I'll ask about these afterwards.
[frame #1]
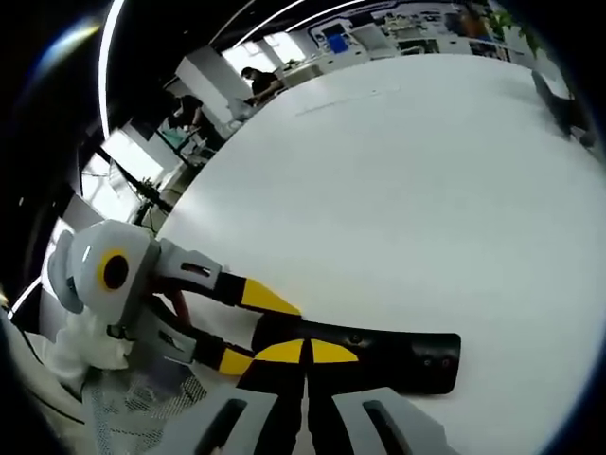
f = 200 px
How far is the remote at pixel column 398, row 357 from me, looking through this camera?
9.2 cm
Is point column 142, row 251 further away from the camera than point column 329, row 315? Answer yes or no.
no
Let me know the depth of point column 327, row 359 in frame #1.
7.6 cm
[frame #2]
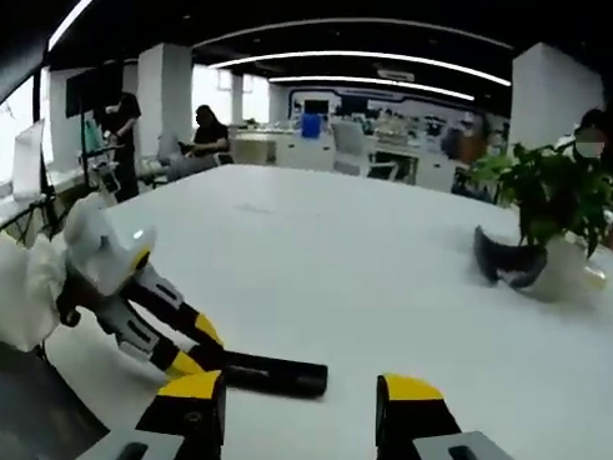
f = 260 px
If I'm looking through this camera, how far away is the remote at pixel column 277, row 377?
21.9 cm
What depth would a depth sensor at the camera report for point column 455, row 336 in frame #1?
8.3 cm
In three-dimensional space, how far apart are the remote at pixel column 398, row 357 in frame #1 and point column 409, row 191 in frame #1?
14.2 cm
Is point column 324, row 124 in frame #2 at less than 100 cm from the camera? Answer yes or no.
no
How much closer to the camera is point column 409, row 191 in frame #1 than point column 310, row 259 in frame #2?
30.1 cm
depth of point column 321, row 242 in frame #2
52.4 cm
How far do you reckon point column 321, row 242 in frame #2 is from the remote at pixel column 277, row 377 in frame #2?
33.0 cm
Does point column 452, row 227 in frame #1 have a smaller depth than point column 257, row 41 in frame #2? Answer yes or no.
yes
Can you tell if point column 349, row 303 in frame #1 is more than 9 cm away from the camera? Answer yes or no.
yes
